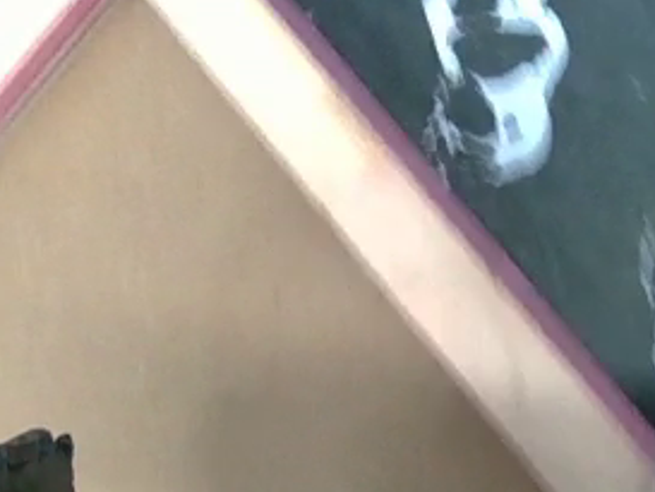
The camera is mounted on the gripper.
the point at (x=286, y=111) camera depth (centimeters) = 18.6
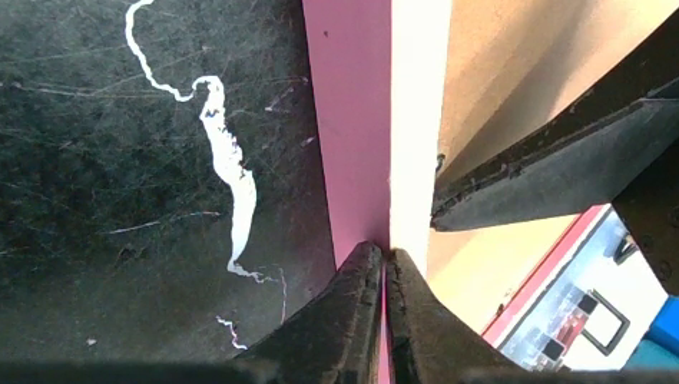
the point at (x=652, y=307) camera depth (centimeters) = 251.1
